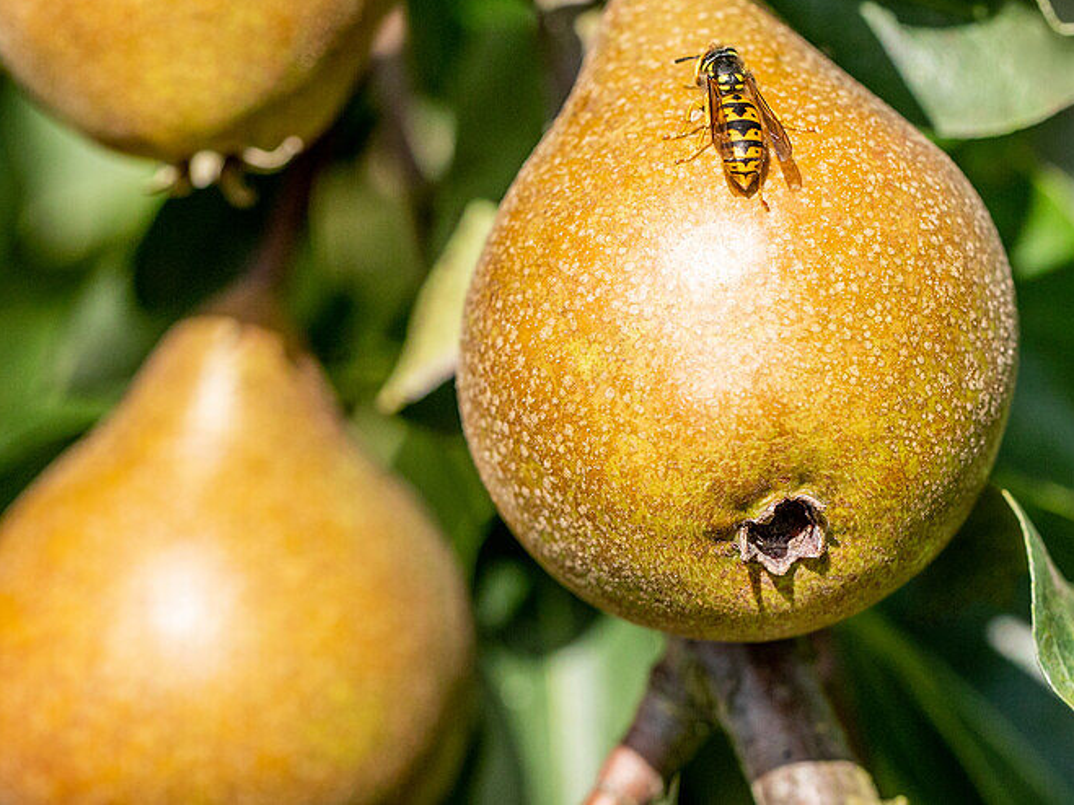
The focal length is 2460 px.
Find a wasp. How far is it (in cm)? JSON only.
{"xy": [740, 121], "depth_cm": 24.0}
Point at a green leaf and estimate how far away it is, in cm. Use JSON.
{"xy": [939, 23], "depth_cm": 28.6}
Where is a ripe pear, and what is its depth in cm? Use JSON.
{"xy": [734, 338], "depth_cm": 23.6}
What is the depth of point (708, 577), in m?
0.242
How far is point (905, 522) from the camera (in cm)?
24.3
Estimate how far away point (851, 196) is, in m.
0.245
